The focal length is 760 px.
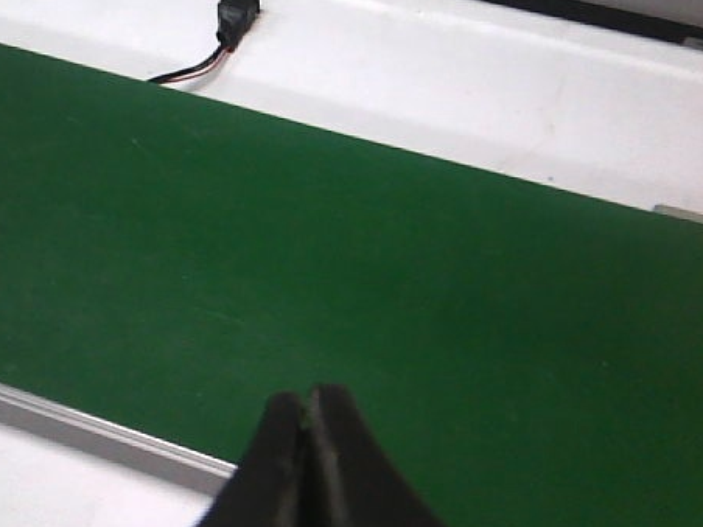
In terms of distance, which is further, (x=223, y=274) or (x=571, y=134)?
(x=571, y=134)

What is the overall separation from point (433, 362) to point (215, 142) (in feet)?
0.43

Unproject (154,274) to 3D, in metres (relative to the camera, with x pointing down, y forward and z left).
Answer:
(0.004, 0.291, 0.076)

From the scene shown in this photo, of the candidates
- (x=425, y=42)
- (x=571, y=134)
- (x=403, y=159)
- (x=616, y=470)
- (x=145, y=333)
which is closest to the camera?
(x=616, y=470)

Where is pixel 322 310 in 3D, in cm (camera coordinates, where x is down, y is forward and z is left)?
(1.7, 28.5, 1.1)

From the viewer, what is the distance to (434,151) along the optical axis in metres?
0.40

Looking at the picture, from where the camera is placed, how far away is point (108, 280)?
0.29 m

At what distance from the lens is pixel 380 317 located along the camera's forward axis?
11.17 inches

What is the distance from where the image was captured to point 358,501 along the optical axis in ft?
0.27

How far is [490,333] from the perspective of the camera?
28.1 centimetres

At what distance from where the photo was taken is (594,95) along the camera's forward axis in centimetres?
42.4

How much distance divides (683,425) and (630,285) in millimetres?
53

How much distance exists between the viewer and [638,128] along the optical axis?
413 mm

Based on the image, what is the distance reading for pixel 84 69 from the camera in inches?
13.35

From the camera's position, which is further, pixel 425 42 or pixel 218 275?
pixel 425 42

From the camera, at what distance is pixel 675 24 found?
447mm

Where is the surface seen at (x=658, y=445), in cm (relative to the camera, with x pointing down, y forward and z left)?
(6.0, 26.3, -10.2)

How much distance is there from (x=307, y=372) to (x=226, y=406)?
3.1cm

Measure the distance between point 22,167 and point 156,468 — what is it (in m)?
0.14

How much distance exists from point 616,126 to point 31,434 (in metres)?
0.33

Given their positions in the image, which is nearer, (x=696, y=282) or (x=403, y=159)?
(x=696, y=282)

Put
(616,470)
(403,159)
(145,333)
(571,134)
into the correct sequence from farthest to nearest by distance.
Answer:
(571,134) > (403,159) > (145,333) > (616,470)

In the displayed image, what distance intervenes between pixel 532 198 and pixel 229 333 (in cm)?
13.1
